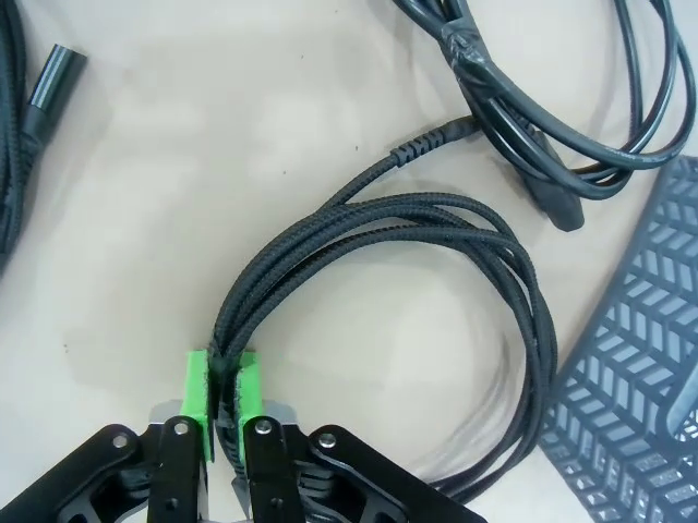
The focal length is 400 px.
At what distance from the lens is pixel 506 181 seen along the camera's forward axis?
0.418 ft

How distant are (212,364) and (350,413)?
2.66 inches

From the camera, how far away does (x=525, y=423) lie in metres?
0.15

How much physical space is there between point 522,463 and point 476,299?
0.09 metres

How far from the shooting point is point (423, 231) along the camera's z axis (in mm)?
128

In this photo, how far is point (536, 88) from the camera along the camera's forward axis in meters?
0.12

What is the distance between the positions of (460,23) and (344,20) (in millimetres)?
42

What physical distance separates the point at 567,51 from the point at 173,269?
0.574 ft

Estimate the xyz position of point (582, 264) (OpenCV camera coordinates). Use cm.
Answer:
(9.0, -0.4, 13.1)

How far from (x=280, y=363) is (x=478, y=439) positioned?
93 mm

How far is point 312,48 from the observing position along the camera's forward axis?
124 mm

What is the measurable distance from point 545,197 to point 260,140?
0.335 ft

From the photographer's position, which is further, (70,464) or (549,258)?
(549,258)

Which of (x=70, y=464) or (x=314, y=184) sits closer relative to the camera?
(x=70, y=464)

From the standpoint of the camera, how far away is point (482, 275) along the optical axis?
13.8 centimetres

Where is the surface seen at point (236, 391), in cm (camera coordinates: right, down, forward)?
(-3.5, 3.9, 12.4)

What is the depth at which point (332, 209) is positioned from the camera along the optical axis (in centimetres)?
12.5

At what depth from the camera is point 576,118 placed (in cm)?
11.6

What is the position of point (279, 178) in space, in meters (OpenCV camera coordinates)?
(-0.023, -0.035, 0.140)

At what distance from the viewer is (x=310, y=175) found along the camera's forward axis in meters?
0.14
